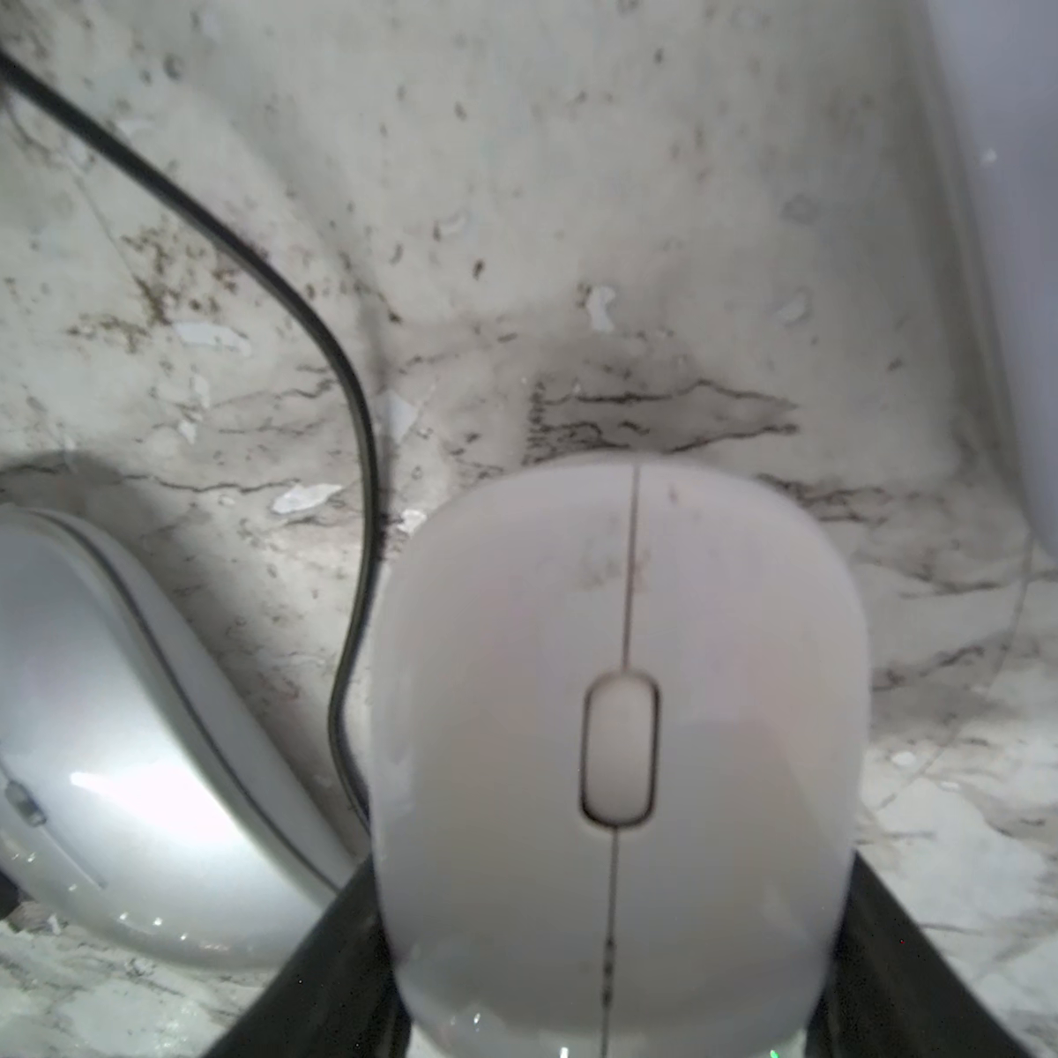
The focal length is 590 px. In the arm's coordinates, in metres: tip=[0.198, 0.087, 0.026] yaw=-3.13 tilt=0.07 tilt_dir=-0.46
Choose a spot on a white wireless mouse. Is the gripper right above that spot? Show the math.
White wireless mouse: pixel (84, 736)
Going straight down, the gripper lands at: (608, 749)
Gap right in the picture ~ -0.084 m
Gap up in the picture ~ 0.016 m
Picture right, in the arm's axes = (cos(yaw), sin(yaw)) = (cos(-3.13), sin(-3.13)) = (-1.000, -0.012)
Picture up, in the arm's axes = (-sin(yaw), cos(yaw)) = (0.012, -1.000)
Move = gap right * picture right + gap up * picture up = -0.084 * (-1.000, -0.012) + 0.016 * (0.012, -1.000) = (0.084, -0.015) m
New position = tip + move = (0.198, 0.087) + (0.084, -0.015) = (0.282, 0.072) m
Distance to move = sqrt(0.084**2 + (-0.015)**2) = 0.085 m
Lined up (within 0.02 m)? 0.085 >= 0.02, so no
